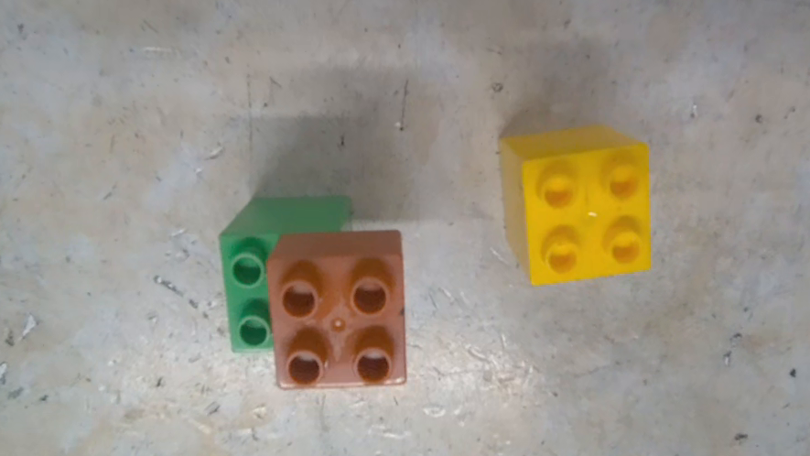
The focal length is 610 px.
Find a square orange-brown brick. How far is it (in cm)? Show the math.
Location: (332, 271)
Endpoints: (270, 313), (405, 306)
Size in pixels = √((405 − 270)² + (313 − 306)²) = 135 px
Real size ≈ 3.1 cm
Distance = focal length × real size ÷ size in pixels = 610 × 3.1 ÷ 135 = 14.0 cm
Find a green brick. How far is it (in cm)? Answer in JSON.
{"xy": [271, 225], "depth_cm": 16.5}
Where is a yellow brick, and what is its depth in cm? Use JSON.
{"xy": [576, 187], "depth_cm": 15.4}
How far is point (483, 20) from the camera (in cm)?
18.3
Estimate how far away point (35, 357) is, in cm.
21.2
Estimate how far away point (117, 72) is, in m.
0.186
